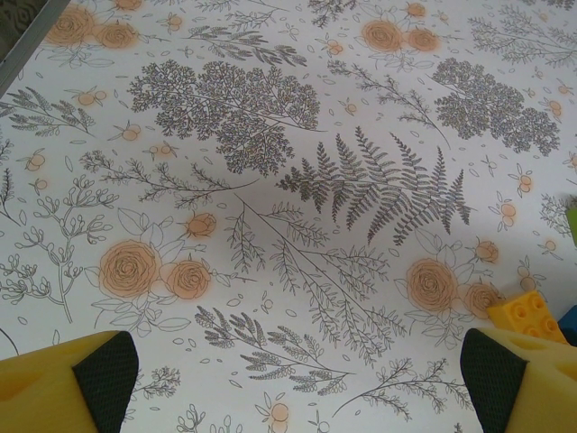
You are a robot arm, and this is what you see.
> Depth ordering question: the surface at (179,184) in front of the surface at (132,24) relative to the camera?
yes
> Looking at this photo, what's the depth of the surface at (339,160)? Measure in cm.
Roughly 28.7 centimetres.
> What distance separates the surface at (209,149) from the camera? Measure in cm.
27.5 centimetres.
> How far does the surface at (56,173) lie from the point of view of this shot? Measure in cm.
The depth is 25.4 centimetres.
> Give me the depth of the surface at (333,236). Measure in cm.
Roughly 26.4 centimetres from the viewpoint.
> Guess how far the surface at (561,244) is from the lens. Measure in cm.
The depth is 28.7 centimetres.
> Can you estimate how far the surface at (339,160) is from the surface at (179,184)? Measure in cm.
approx 12.7 centimetres
